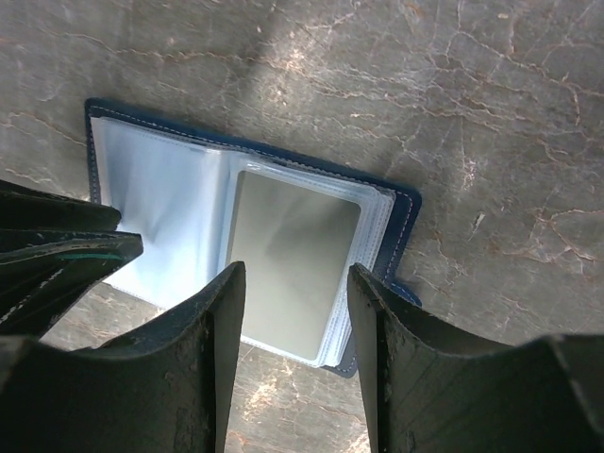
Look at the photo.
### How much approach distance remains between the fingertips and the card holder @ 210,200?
About 3.6 centimeters

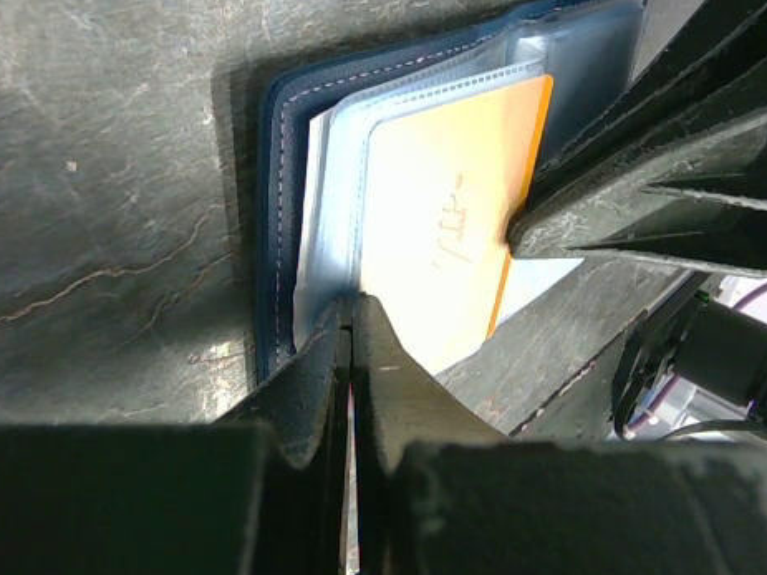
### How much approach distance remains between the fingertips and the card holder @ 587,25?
About 7.1 centimeters

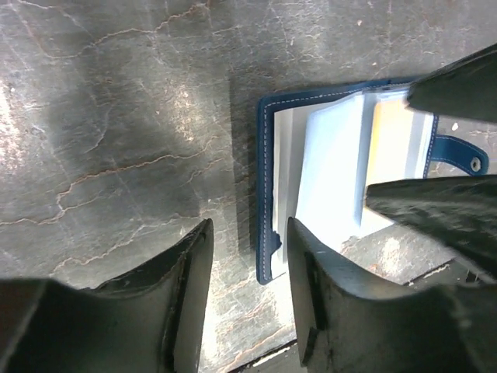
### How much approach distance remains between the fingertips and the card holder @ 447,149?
About 8.8 centimeters

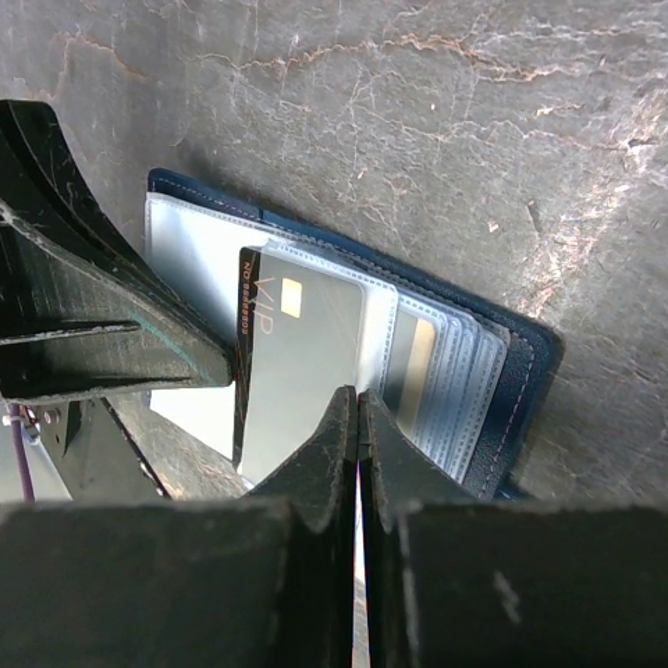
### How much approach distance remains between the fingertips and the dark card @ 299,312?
About 2.9 centimeters

